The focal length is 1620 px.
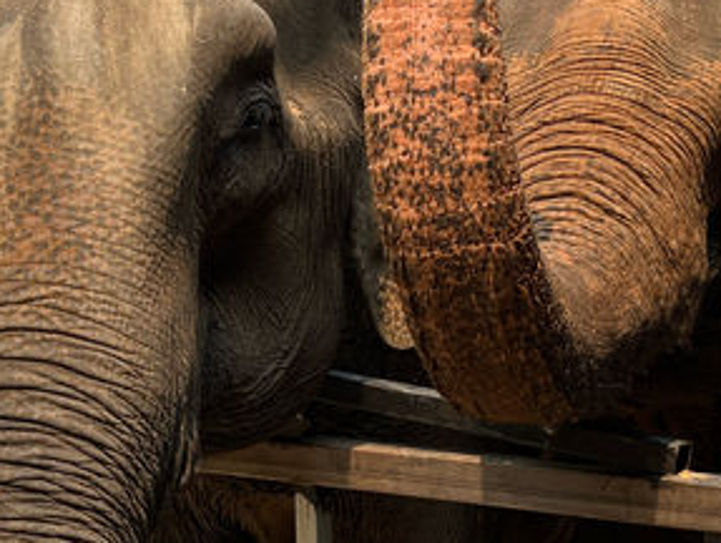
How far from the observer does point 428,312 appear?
1907 millimetres

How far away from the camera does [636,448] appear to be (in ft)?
6.62

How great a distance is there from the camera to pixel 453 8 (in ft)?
5.93

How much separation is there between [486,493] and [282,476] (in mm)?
428

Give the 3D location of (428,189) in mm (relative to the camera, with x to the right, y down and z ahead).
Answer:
(76, -91, 1826)

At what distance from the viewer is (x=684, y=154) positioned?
2.45m

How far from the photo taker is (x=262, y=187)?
2.49 meters

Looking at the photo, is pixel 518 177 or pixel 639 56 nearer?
pixel 518 177

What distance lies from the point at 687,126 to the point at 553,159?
225 millimetres

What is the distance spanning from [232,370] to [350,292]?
505 mm

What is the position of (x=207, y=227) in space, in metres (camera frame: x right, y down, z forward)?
(-0.23, -0.06, 2.42)

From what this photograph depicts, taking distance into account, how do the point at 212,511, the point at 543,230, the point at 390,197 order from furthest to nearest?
the point at 212,511 > the point at 543,230 > the point at 390,197

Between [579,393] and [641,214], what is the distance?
40 centimetres

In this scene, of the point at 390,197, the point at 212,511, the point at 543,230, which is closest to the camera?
the point at 390,197

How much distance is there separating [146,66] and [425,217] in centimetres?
58

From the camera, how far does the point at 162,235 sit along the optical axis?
2.20m

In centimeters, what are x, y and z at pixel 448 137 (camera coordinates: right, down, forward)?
(10, -15, 181)

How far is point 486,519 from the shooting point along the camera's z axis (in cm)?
311

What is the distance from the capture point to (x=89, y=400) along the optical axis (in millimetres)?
2060

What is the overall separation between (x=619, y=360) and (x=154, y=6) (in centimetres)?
81

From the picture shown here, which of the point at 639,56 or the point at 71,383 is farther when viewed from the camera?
the point at 639,56

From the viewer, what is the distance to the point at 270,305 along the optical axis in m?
2.61
